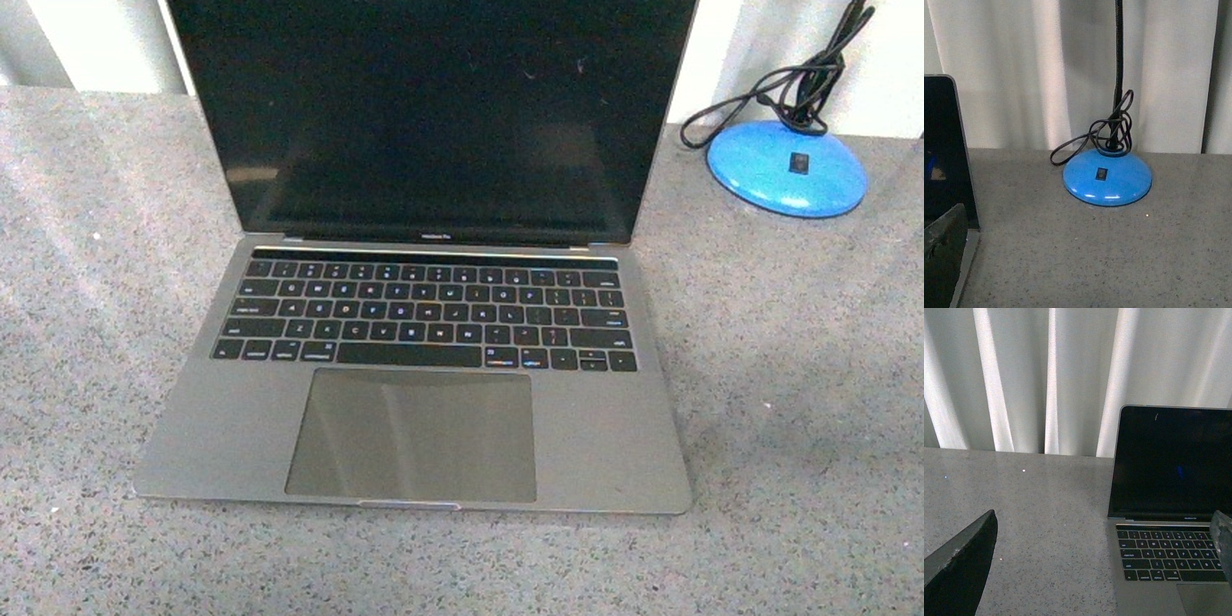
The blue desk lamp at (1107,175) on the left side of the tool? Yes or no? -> no
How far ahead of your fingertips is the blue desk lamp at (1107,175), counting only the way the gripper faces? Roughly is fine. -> 35 cm
